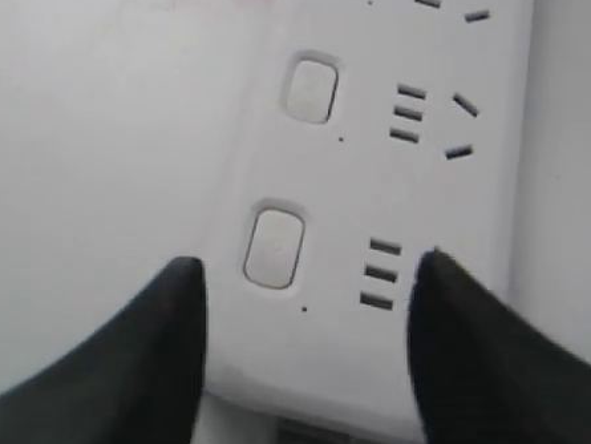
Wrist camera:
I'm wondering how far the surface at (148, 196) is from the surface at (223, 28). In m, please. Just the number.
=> 0.057
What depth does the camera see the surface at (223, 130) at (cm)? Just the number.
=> 18.3
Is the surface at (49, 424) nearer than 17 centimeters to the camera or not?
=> Yes
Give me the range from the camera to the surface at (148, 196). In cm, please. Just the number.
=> 17.5
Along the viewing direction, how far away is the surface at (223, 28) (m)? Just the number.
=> 0.193
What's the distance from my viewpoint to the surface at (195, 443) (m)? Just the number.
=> 0.159
